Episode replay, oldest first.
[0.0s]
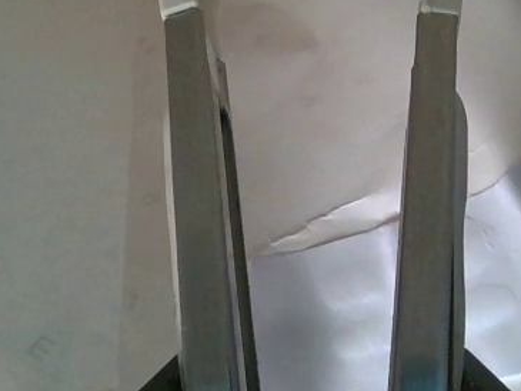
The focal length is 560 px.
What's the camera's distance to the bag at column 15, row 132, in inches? About 12.3 inches.
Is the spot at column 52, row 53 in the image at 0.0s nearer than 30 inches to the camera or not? Yes.
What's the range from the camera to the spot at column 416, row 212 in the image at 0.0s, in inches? About 3.3 inches.
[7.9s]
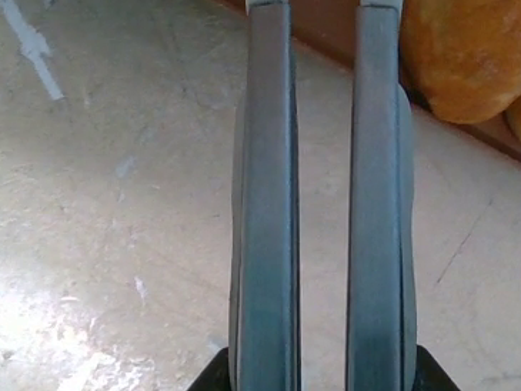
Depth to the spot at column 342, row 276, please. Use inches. About 9.5 inches.
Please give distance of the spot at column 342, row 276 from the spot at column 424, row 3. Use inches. About 4.6 inches.
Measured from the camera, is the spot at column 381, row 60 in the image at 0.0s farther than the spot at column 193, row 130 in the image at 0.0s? Yes.
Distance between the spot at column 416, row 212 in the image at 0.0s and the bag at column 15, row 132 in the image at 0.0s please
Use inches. About 10.9 inches.
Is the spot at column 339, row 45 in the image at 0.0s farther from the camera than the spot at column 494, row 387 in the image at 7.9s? No.
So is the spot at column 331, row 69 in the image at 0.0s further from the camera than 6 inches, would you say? Yes.
